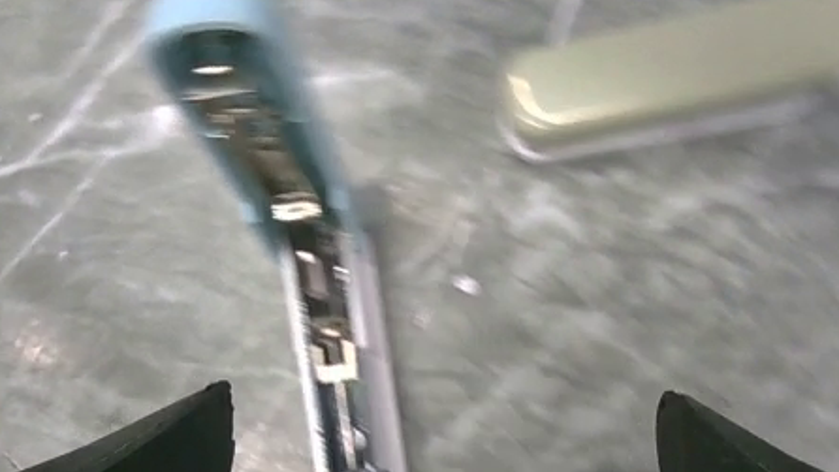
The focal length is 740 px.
if the hand moves 2.5 centimeters straight ahead, does it still fall short of the light blue stapler at x=217, y=40
(Y/N)
=> Y
From the jaws, how far left or right is the light blue stapler at x=217, y=40? [cm] Digits only. Positive means right.
=> -4.6
